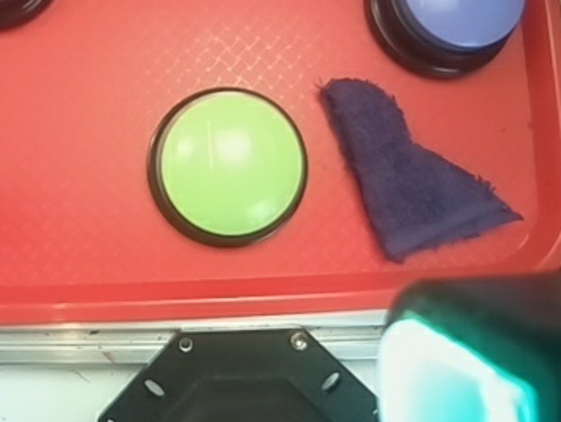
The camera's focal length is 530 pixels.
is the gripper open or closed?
can't tell, since not enough of the gripper is in view.
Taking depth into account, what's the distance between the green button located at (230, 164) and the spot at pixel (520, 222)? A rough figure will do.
17 cm
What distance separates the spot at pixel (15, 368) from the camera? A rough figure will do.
27 cm
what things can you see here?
green button, blue button, dark cloth, red tray, black bracket, glowing teal light
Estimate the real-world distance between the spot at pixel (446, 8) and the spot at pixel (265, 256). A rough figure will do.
16 cm
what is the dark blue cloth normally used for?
wiping or drying things
